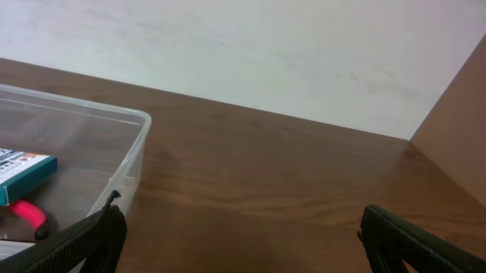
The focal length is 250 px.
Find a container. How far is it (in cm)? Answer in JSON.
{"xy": [89, 133], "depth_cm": 29.8}
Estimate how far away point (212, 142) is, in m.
0.45
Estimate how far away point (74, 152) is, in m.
0.32
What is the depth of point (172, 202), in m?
0.32
